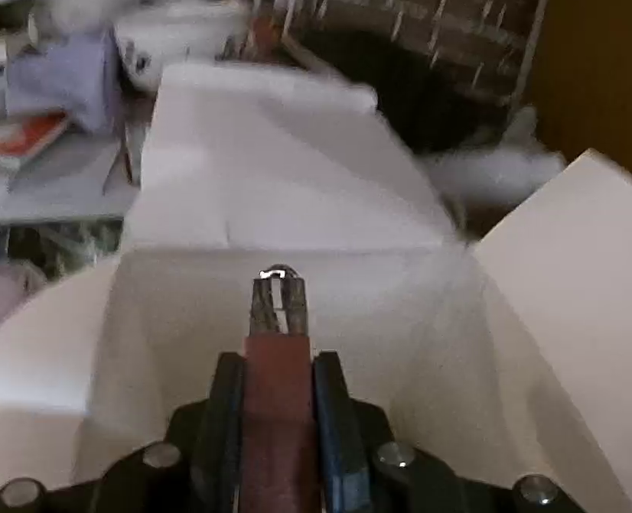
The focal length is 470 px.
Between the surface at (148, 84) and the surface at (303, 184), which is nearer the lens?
The surface at (303, 184).

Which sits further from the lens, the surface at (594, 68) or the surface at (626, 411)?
The surface at (594, 68).

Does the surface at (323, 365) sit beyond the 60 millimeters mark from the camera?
Yep.

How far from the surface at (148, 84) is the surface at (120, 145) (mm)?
Approx. 59 millimeters.

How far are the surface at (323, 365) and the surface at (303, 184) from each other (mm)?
Approx. 110 millimeters.

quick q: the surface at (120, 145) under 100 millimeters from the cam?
Nope.

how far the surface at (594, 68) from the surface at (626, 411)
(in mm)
Approx. 471 millimeters.

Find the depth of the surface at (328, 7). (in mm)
Approx. 559 millimeters.

